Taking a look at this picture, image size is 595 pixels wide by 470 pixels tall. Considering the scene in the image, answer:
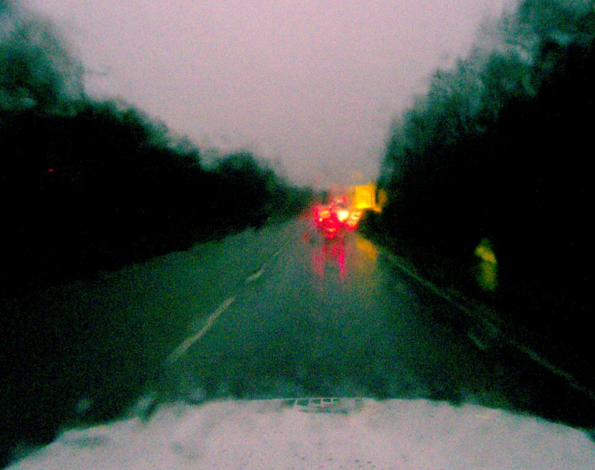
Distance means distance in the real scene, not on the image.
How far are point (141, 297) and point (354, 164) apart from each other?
4948 cm

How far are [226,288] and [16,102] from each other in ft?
49.0

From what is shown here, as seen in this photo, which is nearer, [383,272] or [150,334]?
[150,334]

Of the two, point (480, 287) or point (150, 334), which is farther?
point (480, 287)

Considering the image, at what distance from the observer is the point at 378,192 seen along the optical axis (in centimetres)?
5704

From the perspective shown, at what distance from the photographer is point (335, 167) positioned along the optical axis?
5749 centimetres

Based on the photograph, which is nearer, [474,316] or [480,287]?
[474,316]

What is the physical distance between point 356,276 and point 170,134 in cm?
2916

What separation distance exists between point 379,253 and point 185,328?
170ft

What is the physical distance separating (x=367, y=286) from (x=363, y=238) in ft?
17.8

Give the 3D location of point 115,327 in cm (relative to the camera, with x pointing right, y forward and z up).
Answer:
(-239, 688, -120)

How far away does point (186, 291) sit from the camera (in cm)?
993

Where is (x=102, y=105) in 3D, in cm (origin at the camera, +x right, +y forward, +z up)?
(-1011, 2646, 666)

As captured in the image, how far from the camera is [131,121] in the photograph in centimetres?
2973

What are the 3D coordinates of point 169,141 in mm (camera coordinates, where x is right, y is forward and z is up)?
(-8505, 33857, 6179)

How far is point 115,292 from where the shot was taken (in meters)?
9.77

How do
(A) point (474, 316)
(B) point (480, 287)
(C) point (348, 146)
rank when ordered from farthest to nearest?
(C) point (348, 146) → (B) point (480, 287) → (A) point (474, 316)

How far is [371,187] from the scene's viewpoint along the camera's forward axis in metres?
57.1

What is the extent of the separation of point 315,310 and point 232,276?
14.2ft

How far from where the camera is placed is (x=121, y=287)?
413 inches

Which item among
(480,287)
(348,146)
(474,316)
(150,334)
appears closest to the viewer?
(150,334)

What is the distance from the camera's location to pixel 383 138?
56.0 metres

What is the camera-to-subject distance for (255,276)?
11866 mm
